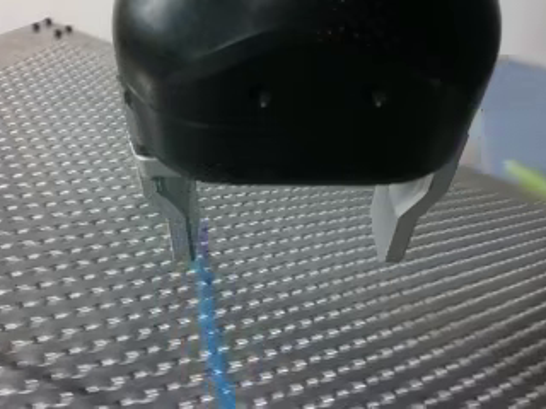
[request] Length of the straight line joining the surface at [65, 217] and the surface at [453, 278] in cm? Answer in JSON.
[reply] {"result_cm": 33.9}
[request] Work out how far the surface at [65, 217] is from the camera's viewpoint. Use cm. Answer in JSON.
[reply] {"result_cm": 39.0}
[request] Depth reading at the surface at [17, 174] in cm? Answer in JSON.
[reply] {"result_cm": 41.6}
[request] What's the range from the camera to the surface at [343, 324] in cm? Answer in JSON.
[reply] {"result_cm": 38.6}
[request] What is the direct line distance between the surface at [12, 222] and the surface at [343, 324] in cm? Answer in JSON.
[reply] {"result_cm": 25.3}
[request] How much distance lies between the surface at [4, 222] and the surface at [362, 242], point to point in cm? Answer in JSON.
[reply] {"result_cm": 30.3}
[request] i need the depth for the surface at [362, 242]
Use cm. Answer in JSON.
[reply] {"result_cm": 48.8}
